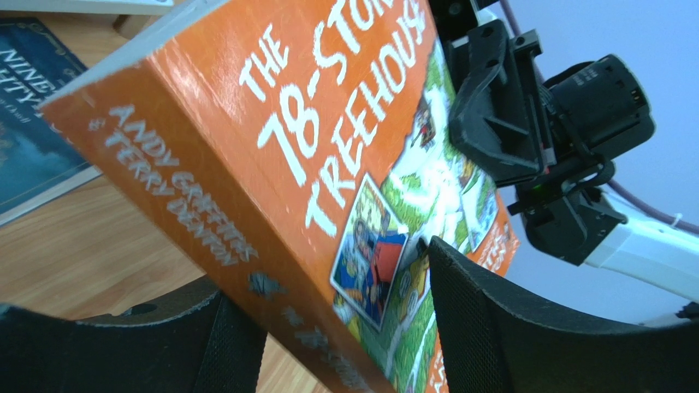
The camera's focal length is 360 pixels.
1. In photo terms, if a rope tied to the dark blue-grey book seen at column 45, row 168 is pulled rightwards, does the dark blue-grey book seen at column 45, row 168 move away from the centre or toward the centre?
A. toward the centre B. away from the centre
A.
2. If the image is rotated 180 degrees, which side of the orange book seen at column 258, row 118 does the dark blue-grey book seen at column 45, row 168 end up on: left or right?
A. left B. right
B.
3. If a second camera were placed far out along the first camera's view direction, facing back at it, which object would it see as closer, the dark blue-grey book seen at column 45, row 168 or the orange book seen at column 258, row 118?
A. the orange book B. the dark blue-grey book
B.
